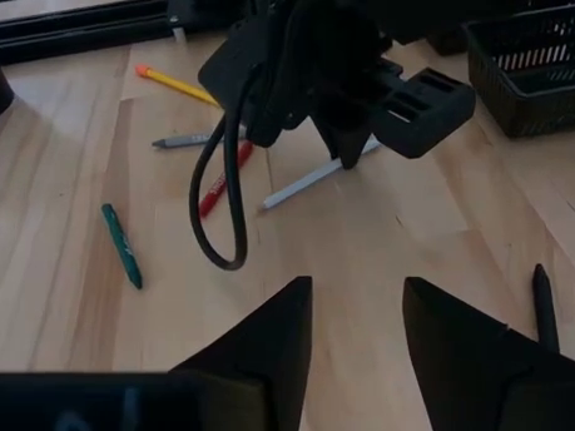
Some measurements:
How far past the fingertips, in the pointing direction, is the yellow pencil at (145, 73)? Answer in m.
The yellow pencil at (145, 73) is 0.367 m ahead.
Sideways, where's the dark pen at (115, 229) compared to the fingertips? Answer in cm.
16.9 cm left to line up with the dark pen at (115, 229).
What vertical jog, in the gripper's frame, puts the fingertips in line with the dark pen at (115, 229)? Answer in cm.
The up/down offset of the dark pen at (115, 229) from the tool axis, in the end effector's frame, is 4.8 cm down.
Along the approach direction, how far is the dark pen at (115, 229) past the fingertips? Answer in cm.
About 18.5 cm.
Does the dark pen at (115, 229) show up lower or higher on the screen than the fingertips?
In the photo, the dark pen at (115, 229) appears higher than the fingertips.
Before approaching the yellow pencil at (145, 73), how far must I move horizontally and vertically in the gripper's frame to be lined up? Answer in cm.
Aligning the claw with the yellow pencil at (145, 73) in the gripper's own frame takes 20.8 cm left and 6.5 cm up.
